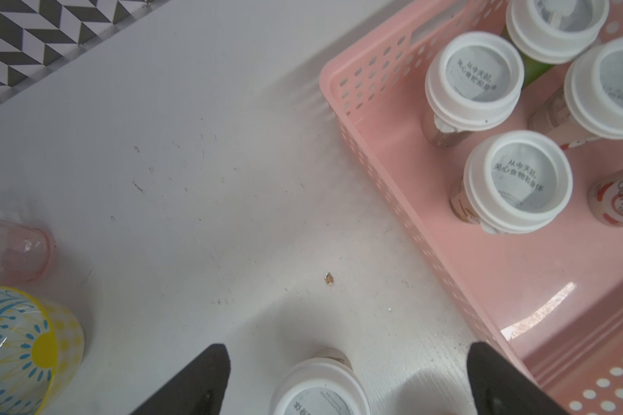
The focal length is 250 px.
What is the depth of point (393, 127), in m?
0.272
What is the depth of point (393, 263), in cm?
25.1
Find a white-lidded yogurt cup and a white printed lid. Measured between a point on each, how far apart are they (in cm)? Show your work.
White-lidded yogurt cup: at (511, 194), depth ≈ 18.4 cm
White printed lid: at (474, 76), depth ≈ 20.2 cm
Difference across the image ≈ 9.1 cm
Depth difference = 20.2 - 18.4 = 1.8 cm
Straight-line distance = sqrt(difference across the image^2 + depth difference^2) = sqrt(9.1^2 + 1.8^2) = 9.3 cm
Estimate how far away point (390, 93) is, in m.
0.273
